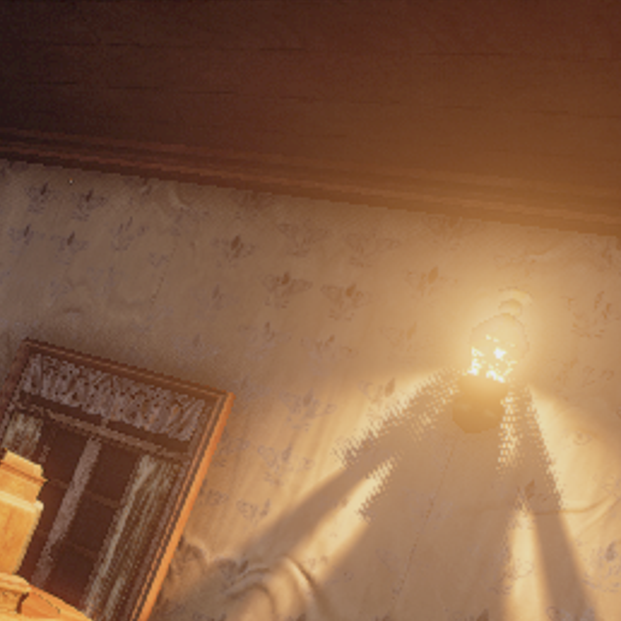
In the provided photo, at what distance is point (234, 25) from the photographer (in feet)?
13.6

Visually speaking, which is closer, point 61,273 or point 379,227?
point 379,227

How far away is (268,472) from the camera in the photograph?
4.27m

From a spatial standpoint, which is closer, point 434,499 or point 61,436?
point 434,499

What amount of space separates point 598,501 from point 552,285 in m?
1.14

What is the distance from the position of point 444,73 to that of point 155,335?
81.1 inches

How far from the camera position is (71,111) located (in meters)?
5.32

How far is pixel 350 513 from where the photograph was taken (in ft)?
13.4

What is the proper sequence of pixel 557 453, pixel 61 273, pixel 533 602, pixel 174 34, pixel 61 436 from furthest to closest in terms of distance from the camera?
pixel 61 436 > pixel 61 273 > pixel 174 34 > pixel 557 453 > pixel 533 602

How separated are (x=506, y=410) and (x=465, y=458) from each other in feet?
1.01

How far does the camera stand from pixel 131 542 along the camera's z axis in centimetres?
420

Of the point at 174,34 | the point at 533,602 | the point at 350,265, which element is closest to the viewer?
the point at 533,602

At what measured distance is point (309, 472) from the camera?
422 cm

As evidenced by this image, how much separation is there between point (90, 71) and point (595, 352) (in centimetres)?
320

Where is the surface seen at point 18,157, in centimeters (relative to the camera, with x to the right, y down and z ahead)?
(-215, -111, 569)

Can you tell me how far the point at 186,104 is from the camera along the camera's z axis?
487cm

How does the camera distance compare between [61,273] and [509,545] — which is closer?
[509,545]

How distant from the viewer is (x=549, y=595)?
3721 millimetres

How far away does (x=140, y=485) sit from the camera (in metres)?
4.34

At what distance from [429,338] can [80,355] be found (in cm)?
208

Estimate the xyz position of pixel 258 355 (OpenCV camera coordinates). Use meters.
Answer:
(-0.32, 0.28, 4.60)

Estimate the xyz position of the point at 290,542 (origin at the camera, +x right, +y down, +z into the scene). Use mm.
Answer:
(-100, 1245, 4064)

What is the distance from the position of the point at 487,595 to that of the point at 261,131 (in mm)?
2877
